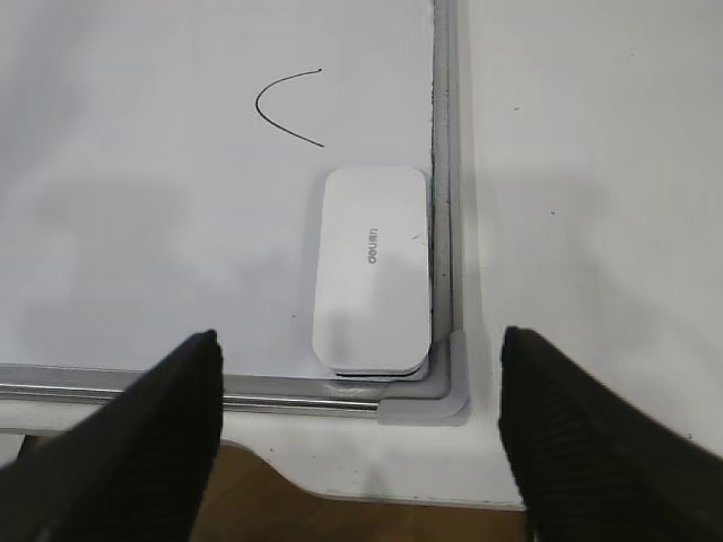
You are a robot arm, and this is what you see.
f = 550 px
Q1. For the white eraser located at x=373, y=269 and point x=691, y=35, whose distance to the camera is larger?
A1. point x=691, y=35

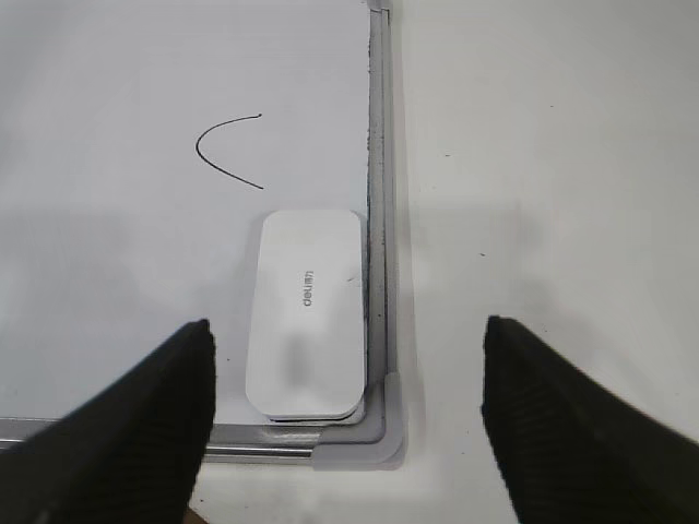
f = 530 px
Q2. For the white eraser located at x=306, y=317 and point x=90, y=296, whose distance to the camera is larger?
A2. point x=90, y=296

